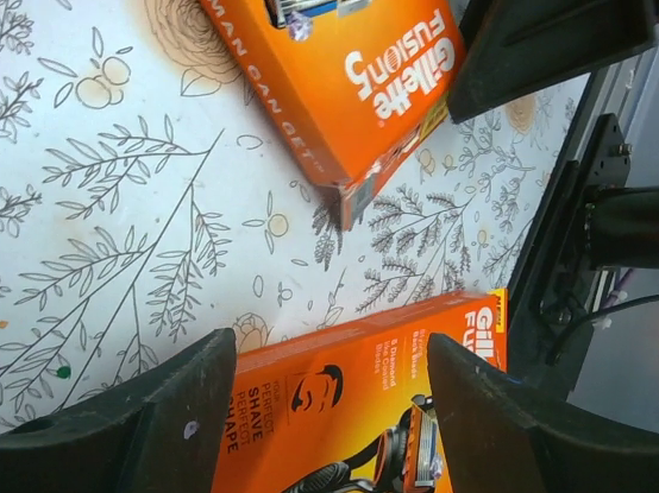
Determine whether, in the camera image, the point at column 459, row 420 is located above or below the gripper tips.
Below.
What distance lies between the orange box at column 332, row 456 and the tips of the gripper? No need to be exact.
Roughly 6 centimetres.
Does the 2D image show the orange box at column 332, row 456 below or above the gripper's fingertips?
Below.
